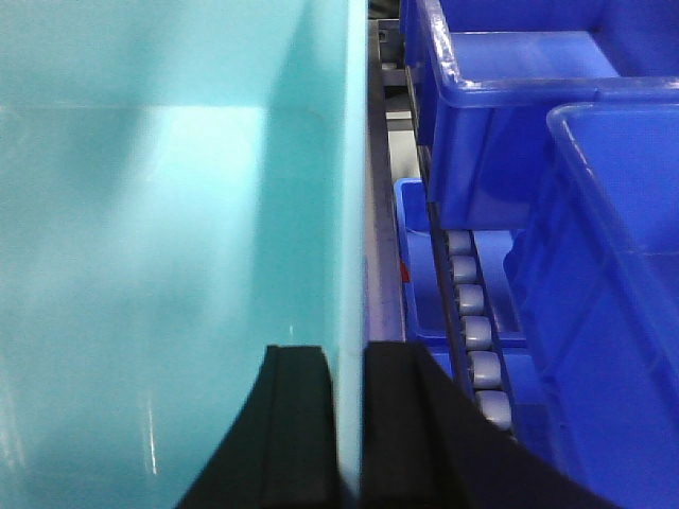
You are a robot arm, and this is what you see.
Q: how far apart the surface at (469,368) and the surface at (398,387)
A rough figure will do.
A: 380 millimeters
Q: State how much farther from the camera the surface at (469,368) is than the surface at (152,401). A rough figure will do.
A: 240 millimeters
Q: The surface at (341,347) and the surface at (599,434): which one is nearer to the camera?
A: The surface at (341,347)
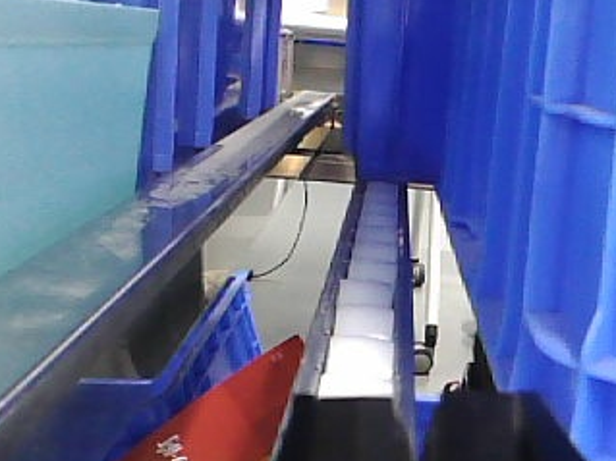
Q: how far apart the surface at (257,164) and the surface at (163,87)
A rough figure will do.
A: 85 millimeters
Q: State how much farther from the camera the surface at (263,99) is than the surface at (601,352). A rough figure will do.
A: 630 millimeters
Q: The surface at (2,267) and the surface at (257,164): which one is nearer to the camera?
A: The surface at (2,267)
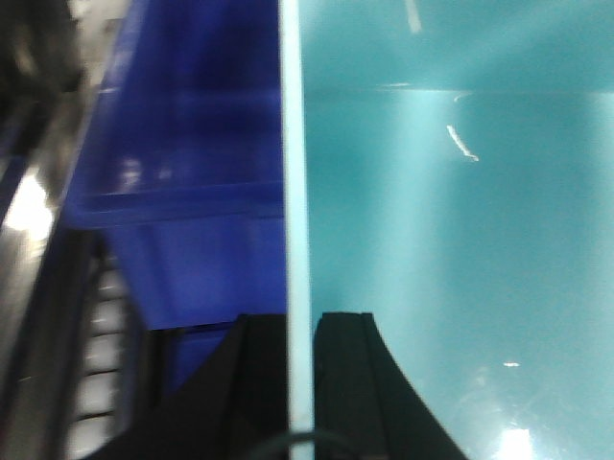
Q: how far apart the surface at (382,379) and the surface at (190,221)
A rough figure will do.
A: 243 millimeters
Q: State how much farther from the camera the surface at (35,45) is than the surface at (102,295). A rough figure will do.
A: 158 millimeters
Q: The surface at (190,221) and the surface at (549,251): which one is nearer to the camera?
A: The surface at (549,251)
